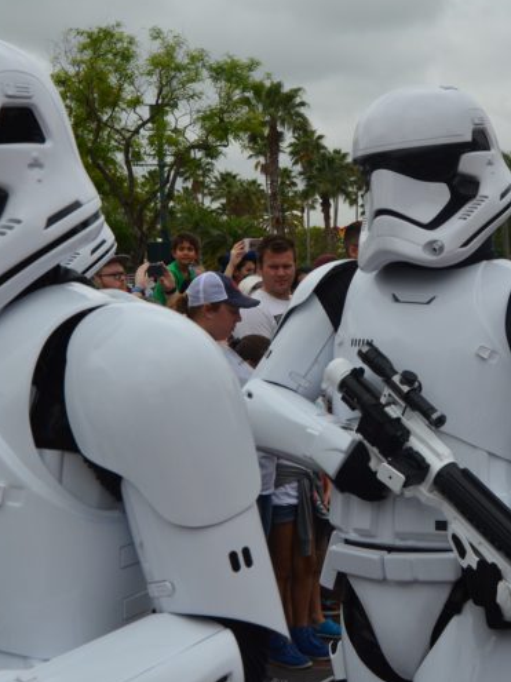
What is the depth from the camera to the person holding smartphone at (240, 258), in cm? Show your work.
Opposite edges: (245, 238), (239, 284)
Real size parallel to the image plane ≈ 34.2 cm
Apparent size = sqrt((245 - 239)^2 + (284 - 238)^2) = 46 px
Focal length ≈ 1170 px
Depth = focal length * real size / apparent size = 1170 * 34.2 / 46 = 869.9 cm
